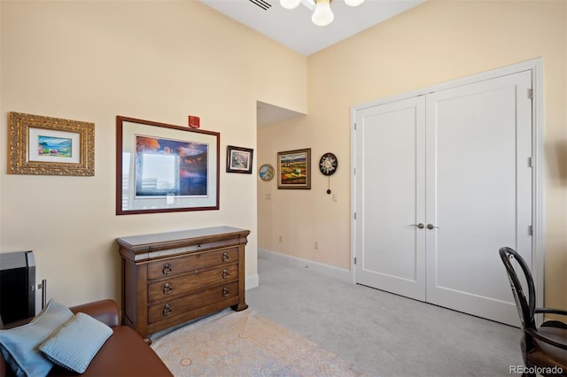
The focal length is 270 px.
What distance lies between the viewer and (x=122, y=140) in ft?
8.48

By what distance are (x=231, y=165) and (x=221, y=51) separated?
4.69 ft

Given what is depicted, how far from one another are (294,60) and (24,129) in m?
3.53

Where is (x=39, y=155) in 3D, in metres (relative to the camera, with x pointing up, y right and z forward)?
(0.27, -1.97, 2.17)

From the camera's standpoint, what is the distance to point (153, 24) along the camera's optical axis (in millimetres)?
2820

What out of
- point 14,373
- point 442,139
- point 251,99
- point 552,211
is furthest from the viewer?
point 251,99

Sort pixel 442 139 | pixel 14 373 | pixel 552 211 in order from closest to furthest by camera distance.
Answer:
pixel 14 373
pixel 552 211
pixel 442 139

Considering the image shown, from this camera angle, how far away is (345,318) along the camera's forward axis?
2.82 m

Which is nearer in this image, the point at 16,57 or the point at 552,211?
the point at 16,57

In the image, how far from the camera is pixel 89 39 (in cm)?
242

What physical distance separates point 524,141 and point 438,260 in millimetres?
1510

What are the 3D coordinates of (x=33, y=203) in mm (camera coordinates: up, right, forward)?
(-117, -2006, 2154)

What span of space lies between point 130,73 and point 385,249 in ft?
11.8

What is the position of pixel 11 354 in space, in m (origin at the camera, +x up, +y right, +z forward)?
(-0.74, -1.21, 1.19)

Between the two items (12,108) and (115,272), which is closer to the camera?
(12,108)

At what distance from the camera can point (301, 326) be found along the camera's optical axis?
2631 millimetres

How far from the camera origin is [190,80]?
3.10 m

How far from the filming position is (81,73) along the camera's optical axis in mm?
2383

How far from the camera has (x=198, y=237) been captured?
8.46ft

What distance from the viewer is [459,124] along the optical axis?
298 cm

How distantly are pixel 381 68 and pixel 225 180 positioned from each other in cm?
257

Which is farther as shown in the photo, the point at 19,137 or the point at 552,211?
the point at 552,211

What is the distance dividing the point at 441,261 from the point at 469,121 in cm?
160
